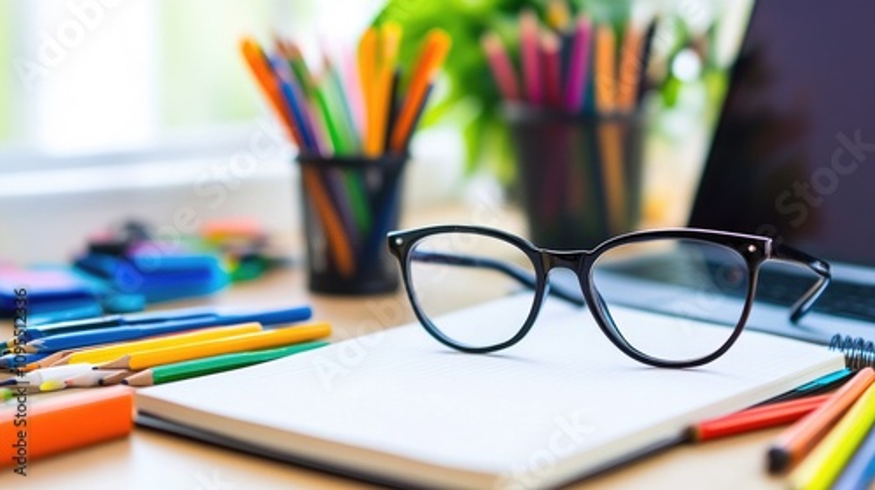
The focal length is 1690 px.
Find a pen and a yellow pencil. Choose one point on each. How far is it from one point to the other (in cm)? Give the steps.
Pen: at (165, 328), depth ~ 69.3 cm
Yellow pencil: at (219, 347), depth ~ 66.1 cm
Difference across the image ~ 2.7 cm
Depth difference = 69.3 - 66.1 = 3.2 cm
Straight-line distance = sqrt(difference across the image**2 + depth difference**2) = sqrt(2.7**2 + 3.2**2) = 4.2 cm
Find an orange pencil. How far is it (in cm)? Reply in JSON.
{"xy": [609, 126], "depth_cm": 93.2}
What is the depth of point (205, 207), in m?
1.039
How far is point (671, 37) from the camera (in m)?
1.012
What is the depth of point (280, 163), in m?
1.114
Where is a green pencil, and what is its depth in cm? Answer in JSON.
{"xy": [214, 364], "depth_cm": 64.0}
